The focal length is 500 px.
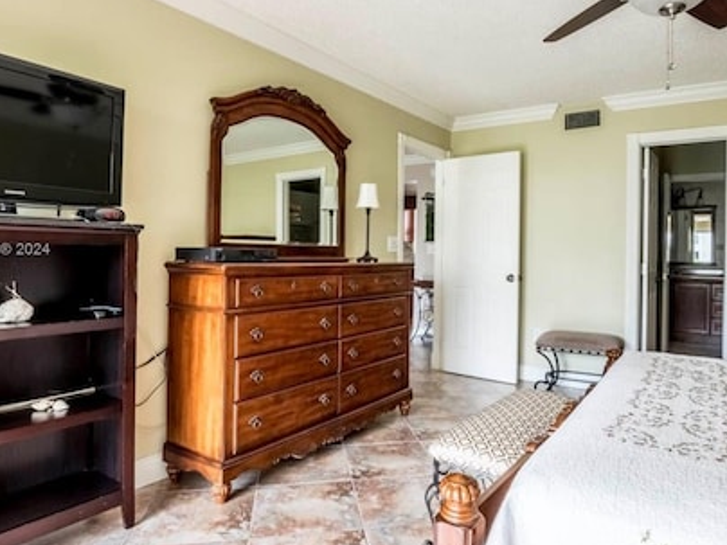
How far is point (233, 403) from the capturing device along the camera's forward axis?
2.31 m

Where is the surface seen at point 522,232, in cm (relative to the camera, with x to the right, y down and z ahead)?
(149, -37, 452)

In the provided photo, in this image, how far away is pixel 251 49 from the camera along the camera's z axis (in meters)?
2.91

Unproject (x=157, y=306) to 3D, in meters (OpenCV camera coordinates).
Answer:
(-1.00, 0.16, 2.53)

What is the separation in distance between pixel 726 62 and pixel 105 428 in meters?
4.25

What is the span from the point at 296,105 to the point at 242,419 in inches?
75.0

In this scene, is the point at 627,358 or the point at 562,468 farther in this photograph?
the point at 627,358

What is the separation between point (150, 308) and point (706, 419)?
2316mm

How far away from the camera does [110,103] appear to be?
212 centimetres

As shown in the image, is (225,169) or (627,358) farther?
(225,169)

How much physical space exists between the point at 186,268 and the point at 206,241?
359mm

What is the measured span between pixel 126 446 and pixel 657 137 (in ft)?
13.8

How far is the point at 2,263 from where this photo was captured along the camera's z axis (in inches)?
80.1

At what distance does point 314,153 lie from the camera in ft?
11.1

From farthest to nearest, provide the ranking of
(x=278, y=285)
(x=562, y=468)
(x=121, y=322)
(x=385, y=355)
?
(x=385, y=355) > (x=278, y=285) > (x=121, y=322) > (x=562, y=468)

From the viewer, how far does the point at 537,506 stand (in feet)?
3.47

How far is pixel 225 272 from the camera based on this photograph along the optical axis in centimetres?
224

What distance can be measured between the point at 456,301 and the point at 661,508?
3.73 m

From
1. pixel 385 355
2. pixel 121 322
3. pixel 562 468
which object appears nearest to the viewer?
pixel 562 468

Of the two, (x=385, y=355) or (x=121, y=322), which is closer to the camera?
(x=121, y=322)

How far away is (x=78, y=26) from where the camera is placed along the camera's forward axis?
2216 mm

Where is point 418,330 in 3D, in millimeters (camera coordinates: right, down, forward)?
(772, 776, 6833)

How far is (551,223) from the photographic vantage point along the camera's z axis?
173 inches
